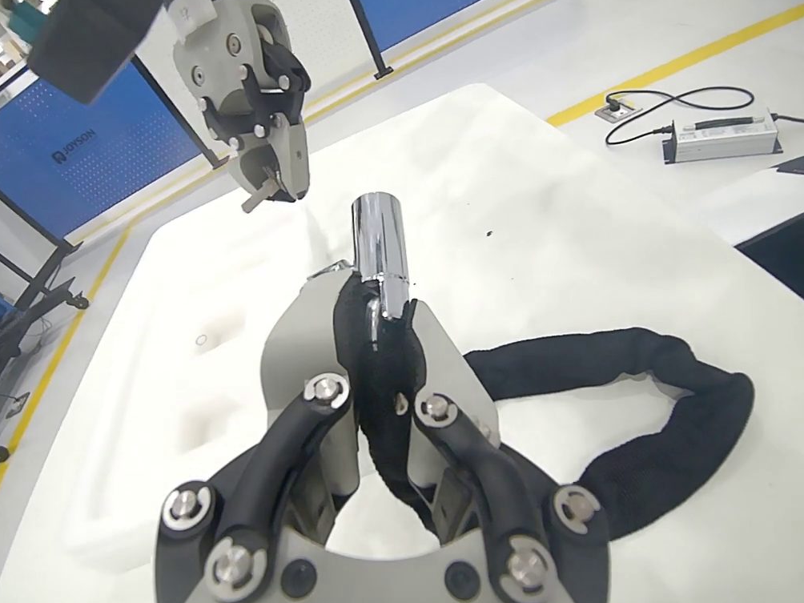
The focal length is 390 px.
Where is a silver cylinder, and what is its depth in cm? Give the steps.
Location: (379, 254)
Edge pixels: (355, 259), (405, 253)
Span in pixels = √((405 − 355)² + (259 − 253)²) = 50 px
Real span ≈ 1.7 cm
Depth = focal length × real span ÷ span in pixels = 390 × 1.7 ÷ 50 = 13.3 cm
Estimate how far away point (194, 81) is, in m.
0.245
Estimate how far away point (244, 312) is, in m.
0.336
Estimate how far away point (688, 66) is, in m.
1.360
